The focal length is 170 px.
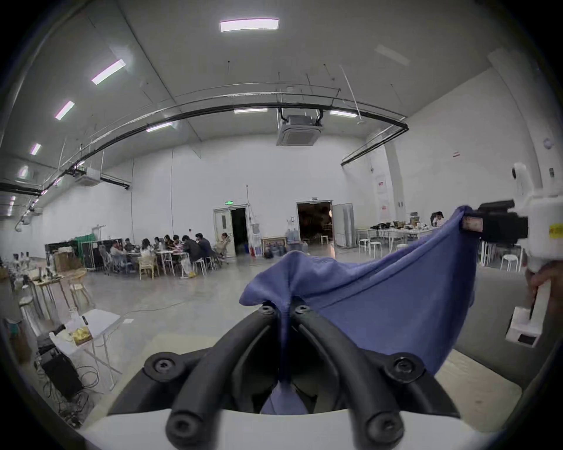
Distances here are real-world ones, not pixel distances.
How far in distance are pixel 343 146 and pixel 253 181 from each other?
4769 millimetres

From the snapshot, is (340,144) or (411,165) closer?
(411,165)

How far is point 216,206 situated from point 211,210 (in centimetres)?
28.6

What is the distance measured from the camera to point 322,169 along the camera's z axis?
7182mm

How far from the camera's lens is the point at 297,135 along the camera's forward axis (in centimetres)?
355.1

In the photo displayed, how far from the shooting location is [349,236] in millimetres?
6245

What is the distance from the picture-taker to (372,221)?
24.571 feet

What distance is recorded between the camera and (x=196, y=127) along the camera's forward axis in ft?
17.35

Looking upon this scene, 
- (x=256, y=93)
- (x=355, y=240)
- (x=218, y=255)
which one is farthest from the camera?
(x=355, y=240)

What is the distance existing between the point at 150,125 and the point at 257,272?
183.60 inches

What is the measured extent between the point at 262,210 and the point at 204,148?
3.91 m

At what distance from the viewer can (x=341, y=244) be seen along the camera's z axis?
663.9 cm

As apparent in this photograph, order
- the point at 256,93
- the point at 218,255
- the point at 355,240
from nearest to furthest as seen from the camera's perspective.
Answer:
1. the point at 256,93
2. the point at 218,255
3. the point at 355,240

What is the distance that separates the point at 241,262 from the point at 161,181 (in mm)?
5188

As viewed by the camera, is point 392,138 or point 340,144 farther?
point 340,144

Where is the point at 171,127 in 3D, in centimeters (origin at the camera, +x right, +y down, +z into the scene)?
(-427.5, -378.3, 479.0)

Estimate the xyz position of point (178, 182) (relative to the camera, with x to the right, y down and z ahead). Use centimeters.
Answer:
(-453.6, -189.0, 627.6)

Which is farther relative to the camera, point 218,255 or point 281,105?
point 218,255

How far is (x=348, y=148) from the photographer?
24.106 ft

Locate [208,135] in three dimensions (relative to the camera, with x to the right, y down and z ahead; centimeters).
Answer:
(-315.3, -387.7, 605.2)

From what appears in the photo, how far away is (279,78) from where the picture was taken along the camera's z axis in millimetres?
3440

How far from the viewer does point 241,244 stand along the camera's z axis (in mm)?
7033

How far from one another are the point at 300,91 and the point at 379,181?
5494mm
